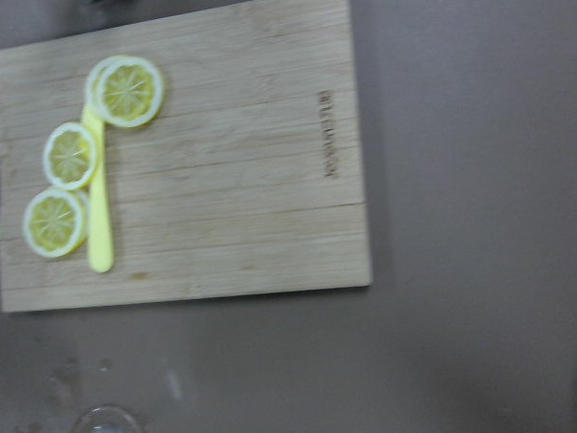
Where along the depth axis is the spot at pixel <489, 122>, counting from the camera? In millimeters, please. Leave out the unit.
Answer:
346
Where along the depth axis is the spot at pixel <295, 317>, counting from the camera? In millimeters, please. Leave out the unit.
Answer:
369
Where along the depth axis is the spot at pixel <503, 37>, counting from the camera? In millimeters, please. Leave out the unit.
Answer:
346
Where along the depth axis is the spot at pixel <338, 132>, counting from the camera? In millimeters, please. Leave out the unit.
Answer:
351
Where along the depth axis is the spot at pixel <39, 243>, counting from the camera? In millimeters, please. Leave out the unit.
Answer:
388
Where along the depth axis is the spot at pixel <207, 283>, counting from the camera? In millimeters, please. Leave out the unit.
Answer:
368
